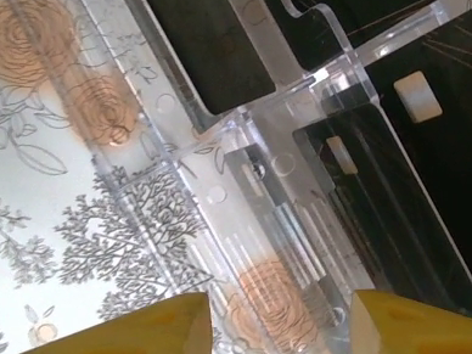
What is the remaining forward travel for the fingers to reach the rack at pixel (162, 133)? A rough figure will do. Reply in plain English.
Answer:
10 centimetres ahead.
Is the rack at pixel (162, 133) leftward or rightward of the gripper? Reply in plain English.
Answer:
Left, as far as I can tell.
